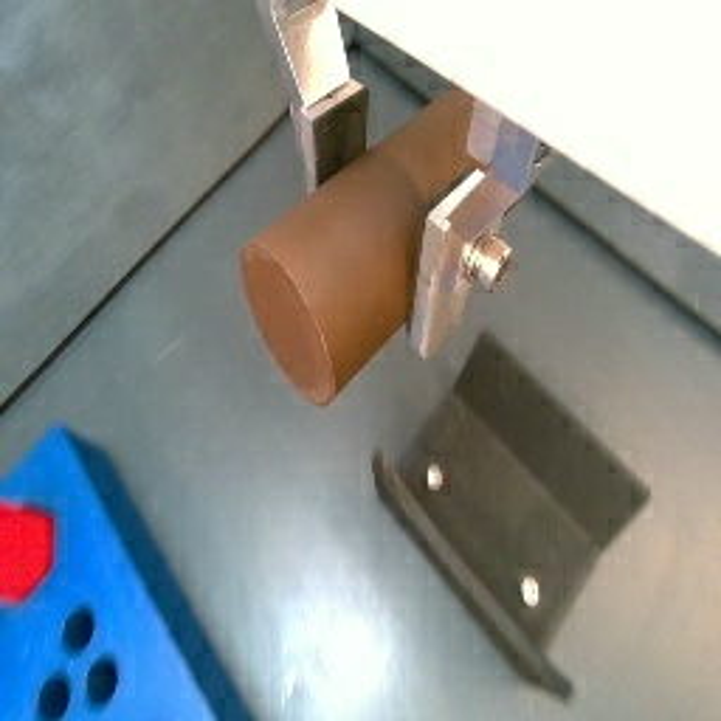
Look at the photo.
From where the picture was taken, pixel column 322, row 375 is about 12.6 centimetres away.
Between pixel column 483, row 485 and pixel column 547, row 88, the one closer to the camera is pixel column 547, row 88.
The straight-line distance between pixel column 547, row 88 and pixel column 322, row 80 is 8.5 centimetres.
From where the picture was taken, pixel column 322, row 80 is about 13.5 centimetres away.
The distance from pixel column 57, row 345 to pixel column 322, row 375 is 32.7 centimetres.
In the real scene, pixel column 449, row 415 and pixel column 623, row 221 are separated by 17.2 centimetres, point to point.
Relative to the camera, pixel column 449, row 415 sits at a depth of 30.6 centimetres.
